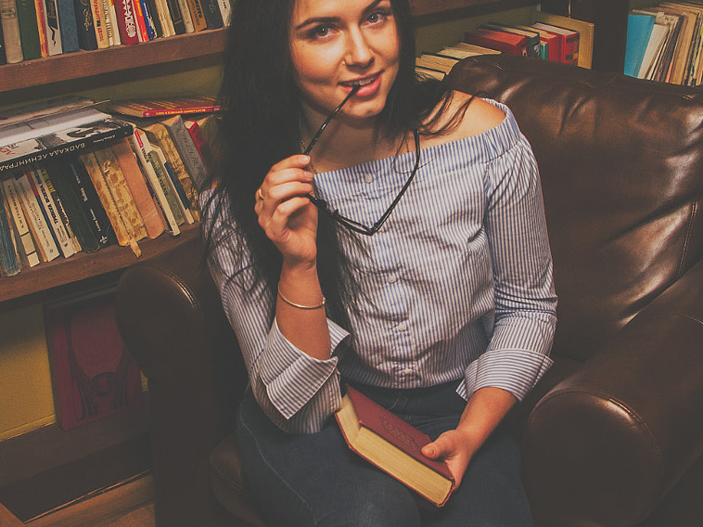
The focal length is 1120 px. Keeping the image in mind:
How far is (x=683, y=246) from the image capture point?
1.86m

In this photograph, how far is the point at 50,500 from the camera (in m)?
2.32

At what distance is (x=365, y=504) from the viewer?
4.85 feet

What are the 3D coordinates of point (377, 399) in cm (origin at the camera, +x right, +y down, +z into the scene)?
(4, 21, 172)

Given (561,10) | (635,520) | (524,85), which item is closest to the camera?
(635,520)

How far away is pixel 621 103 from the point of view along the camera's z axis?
1.92 metres

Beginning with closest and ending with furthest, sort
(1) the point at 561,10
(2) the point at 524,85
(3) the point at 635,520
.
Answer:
(3) the point at 635,520, (2) the point at 524,85, (1) the point at 561,10

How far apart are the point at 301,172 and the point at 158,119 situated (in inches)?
32.4

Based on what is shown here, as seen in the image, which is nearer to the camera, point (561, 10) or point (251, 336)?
point (251, 336)

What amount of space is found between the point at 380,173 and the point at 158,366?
1.62 ft

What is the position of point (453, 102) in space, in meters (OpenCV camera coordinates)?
(0.16, -0.25, 1.74)

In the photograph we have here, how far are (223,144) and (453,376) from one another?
1.62 feet

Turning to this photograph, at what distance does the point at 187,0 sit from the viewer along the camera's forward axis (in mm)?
2186

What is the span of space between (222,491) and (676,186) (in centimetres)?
89

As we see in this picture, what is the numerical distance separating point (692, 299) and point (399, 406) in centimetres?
47

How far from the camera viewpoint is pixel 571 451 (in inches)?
56.9

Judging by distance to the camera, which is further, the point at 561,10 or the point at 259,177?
the point at 561,10

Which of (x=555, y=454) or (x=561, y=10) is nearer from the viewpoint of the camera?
(x=555, y=454)

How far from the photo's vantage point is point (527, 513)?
61.3 inches

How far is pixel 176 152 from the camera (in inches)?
88.9

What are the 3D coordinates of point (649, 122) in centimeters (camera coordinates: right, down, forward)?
(51, -24, 188)

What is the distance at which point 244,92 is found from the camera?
164 centimetres

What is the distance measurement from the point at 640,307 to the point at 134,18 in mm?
1076
